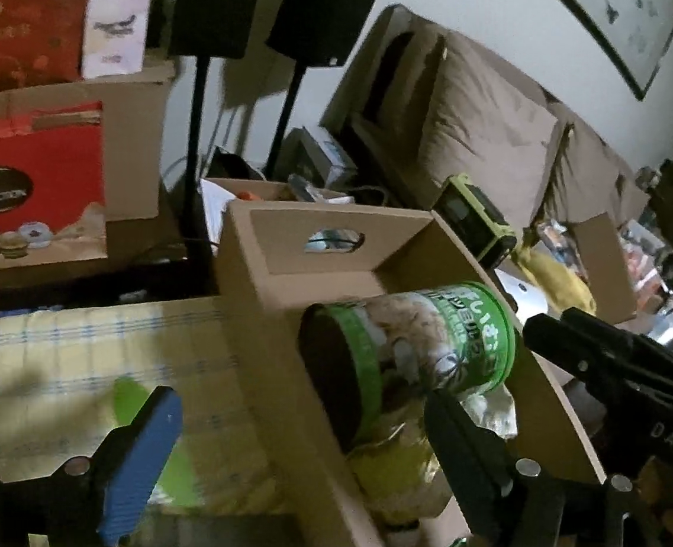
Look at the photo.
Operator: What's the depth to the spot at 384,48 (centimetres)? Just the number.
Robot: 84.6
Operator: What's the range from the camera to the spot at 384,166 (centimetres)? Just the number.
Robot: 76.8
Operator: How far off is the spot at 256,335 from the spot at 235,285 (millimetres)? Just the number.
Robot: 53
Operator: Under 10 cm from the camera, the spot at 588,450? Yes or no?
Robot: no
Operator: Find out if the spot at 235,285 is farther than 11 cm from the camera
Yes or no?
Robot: yes
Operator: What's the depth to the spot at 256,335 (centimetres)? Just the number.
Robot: 23.0
